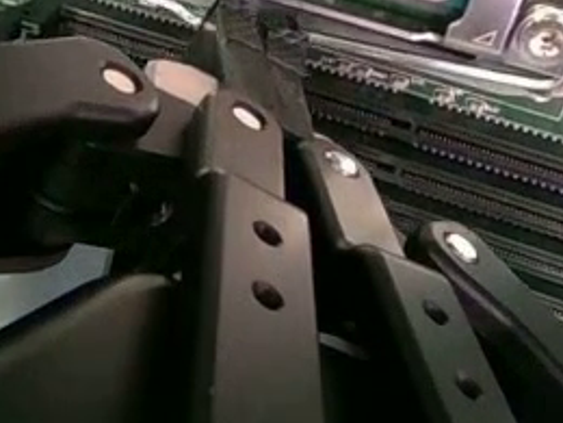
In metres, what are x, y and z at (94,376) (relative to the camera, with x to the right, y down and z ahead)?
(-0.016, 0.014, 0.074)

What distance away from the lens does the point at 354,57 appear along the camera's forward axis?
15.6cm

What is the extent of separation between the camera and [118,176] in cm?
10.7

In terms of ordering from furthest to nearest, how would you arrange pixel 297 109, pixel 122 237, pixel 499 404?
pixel 297 109
pixel 122 237
pixel 499 404

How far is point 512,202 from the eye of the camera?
6.49 inches

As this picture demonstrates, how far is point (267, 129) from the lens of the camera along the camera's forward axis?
0.384 feet

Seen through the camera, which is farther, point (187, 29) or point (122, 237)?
point (187, 29)

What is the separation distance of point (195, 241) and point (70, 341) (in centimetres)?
1.9

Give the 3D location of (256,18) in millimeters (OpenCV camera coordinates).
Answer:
(-4, -34, 150)

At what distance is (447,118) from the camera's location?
0.517ft

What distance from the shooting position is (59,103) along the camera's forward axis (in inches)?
3.84

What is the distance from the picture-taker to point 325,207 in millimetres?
114

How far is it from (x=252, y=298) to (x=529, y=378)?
4.3 centimetres

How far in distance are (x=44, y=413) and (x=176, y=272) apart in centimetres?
2.8

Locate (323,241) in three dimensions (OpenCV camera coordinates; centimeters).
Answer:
(0.5, 0.4, 10.9)

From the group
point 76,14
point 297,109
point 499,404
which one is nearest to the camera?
point 499,404

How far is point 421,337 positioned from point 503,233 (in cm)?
8.4

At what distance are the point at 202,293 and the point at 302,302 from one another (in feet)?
0.035

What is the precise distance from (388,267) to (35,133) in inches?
1.69

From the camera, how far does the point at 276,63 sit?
0.143m

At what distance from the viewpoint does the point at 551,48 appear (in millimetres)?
140

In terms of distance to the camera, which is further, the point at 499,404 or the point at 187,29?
the point at 187,29
